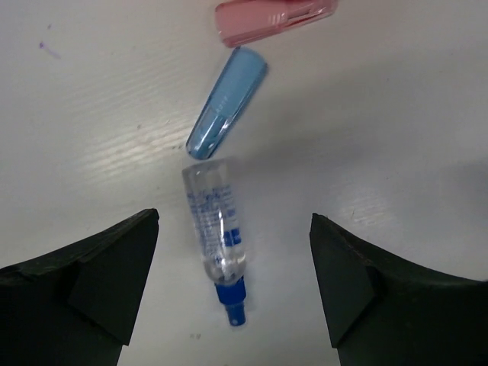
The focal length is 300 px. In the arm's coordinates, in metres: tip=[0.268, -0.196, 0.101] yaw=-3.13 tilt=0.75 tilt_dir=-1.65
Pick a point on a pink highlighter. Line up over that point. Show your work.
Pink highlighter: pixel (242, 20)
Going straight down, the gripper lands at: (228, 195)
Gap right in the picture ~ 0.009 m
Gap up in the picture ~ 0.119 m
Picture right, in the arm's axes = (cos(yaw), sin(yaw)) = (cos(-3.13), sin(-3.13)) = (-1.000, -0.012)
Picture up, in the arm's axes = (-sin(yaw), cos(yaw)) = (0.012, -1.000)
Move = gap right * picture right + gap up * picture up = 0.009 * (-1.000, -0.012) + 0.119 * (0.012, -1.000) = (-0.008, -0.119) m
New position = tip + move = (0.268, -0.196) + (-0.008, -0.119) = (0.260, -0.315) m
Length of the move = sqrt((-0.008)**2 + (-0.119)**2) = 0.119 m
Lined up to begin with (within 0.02 m)? 0.119 >= 0.02, so no
